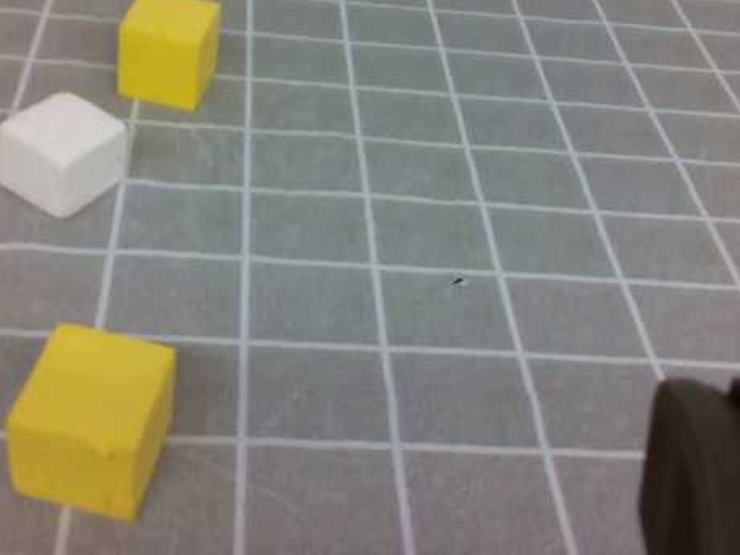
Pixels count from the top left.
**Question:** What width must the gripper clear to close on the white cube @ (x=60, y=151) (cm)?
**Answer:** 4.8cm or so.

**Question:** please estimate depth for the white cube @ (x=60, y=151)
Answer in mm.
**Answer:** I'd estimate 359mm.

